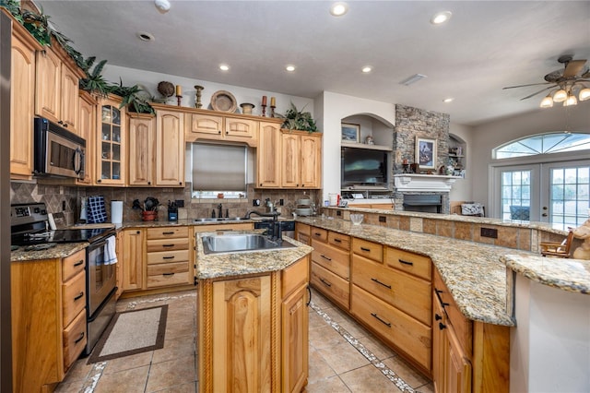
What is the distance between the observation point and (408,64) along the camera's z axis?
135 inches

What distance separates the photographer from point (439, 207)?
5832 millimetres

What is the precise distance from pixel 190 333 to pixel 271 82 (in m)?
3.55

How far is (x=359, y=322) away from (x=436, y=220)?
4.06 feet

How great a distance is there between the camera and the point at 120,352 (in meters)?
2.04

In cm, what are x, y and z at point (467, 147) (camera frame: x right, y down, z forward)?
(458, -131, 670)

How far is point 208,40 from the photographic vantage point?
2.87 meters

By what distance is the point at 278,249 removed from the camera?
1613 mm

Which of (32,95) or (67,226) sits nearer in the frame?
(32,95)

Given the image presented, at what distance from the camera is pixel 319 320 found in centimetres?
258

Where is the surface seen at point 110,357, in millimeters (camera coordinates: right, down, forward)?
(-1454, 1266, 1988)

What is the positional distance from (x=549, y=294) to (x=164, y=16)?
3.36 metres

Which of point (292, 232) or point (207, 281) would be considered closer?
point (207, 281)

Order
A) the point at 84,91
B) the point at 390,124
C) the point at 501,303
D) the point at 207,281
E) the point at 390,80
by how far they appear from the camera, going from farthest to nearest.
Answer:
the point at 390,124
the point at 390,80
the point at 84,91
the point at 207,281
the point at 501,303

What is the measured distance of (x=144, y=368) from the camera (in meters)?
1.87

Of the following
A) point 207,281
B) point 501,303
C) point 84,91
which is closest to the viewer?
point 501,303

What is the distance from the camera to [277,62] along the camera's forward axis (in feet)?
11.1

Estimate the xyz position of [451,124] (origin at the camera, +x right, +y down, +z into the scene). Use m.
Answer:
(4.00, -1.85, 6.46)

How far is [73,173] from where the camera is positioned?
2.30m

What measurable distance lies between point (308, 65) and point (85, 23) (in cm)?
250

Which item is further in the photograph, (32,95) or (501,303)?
(32,95)

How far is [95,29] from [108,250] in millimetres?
2349

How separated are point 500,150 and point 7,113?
8.20 meters
